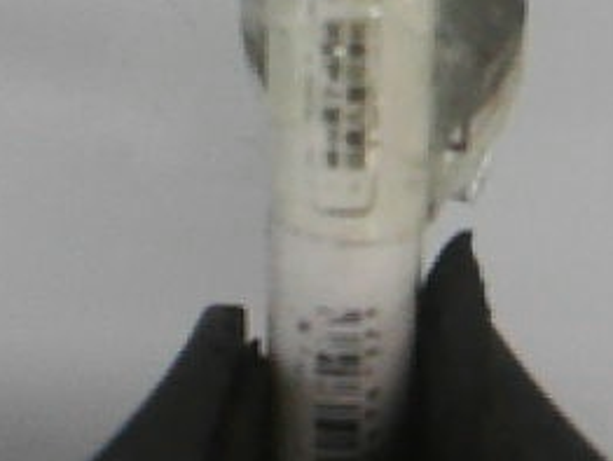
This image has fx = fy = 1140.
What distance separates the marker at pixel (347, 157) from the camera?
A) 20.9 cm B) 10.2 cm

B) 10.2 cm

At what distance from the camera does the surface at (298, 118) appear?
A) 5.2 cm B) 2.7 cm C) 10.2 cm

C) 10.2 cm

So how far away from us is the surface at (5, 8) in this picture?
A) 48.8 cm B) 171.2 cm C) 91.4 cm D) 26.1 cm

D) 26.1 cm

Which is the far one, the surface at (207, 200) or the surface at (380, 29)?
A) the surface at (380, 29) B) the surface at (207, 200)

B) the surface at (207, 200)

